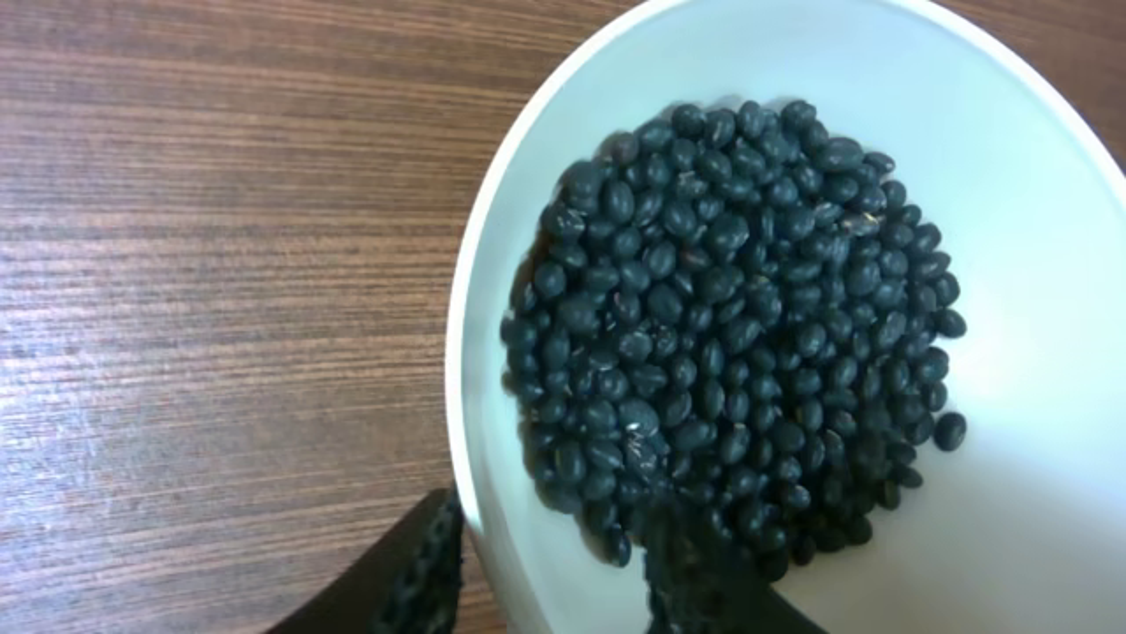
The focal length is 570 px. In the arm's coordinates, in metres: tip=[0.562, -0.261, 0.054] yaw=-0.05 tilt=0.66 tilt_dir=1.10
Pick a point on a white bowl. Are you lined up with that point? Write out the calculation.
White bowl: pixel (994, 557)
Where the gripper would land if it went straight down: (516, 490)
Error right in the image: about 0.113 m
Error up in the image: about -0.017 m
Image right, in the arm's axes = (cos(yaw), sin(yaw)) = (cos(-0.05), sin(-0.05)) = (0.999, -0.050)
Image up, in the arm's axes = (-sin(yaw), cos(yaw)) = (0.050, 0.999)
Move = error right * image right + error up * image up = 0.113 * (0.999, -0.050) + (-0.017) * (0.050, 0.999) = (0.112, -0.023) m
Goal = tip + move = (0.562, -0.261) + (0.112, -0.023) = (0.674, -0.284) m
Length of the move = sqrt(0.112^2 + (-0.023)^2) = 0.114 m
Lined up (within 0.02 m)? 0.114 >= 0.02, so no
